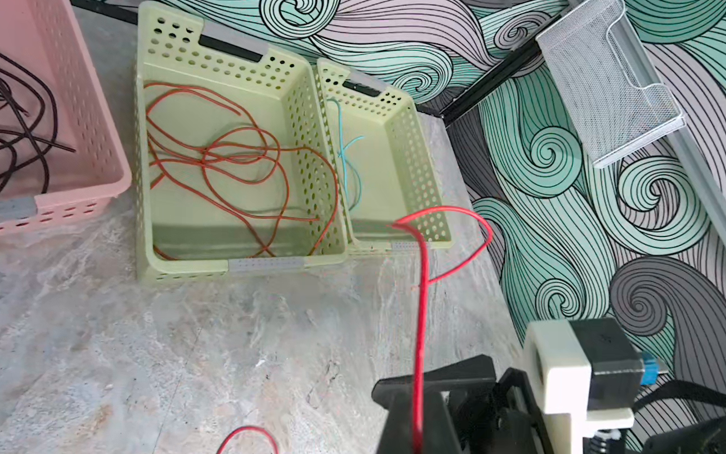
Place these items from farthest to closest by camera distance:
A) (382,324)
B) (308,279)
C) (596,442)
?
(382,324)
(308,279)
(596,442)

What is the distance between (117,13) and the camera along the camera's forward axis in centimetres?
52.5

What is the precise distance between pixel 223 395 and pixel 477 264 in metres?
0.523

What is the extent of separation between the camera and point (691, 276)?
1.907ft

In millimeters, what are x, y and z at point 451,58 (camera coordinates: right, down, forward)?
(199, -348, 784)

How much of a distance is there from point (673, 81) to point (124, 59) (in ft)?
2.790

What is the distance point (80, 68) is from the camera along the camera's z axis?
15.14 inches

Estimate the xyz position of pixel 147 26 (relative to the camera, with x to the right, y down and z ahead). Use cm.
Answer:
(-24.2, -21.7, 45.4)

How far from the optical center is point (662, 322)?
24.39 inches

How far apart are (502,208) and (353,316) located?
19.23 inches

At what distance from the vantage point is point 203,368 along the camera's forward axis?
0.423m

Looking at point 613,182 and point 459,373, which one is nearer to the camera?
point 459,373

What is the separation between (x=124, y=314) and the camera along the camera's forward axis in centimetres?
40.2

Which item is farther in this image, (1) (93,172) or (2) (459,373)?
(1) (93,172)

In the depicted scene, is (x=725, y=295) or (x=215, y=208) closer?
(x=215, y=208)

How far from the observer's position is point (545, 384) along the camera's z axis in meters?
0.167

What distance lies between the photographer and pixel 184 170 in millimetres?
480

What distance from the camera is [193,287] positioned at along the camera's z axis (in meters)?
0.444

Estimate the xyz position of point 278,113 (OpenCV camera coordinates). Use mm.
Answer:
(-127, -166, 595)

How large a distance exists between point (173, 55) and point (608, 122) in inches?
26.58

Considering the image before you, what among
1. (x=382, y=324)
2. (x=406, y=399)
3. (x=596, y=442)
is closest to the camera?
(x=406, y=399)

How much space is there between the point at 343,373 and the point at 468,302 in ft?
0.993
